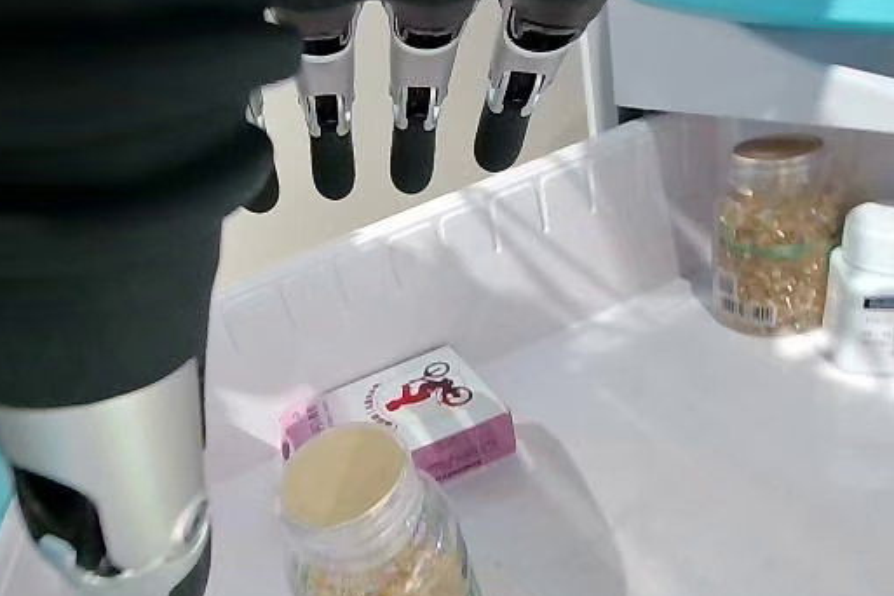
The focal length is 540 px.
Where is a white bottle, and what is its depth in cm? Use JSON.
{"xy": [891, 291], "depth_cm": 21.7}
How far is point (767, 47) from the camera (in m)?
0.220
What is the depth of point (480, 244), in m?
0.290
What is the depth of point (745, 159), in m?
0.258
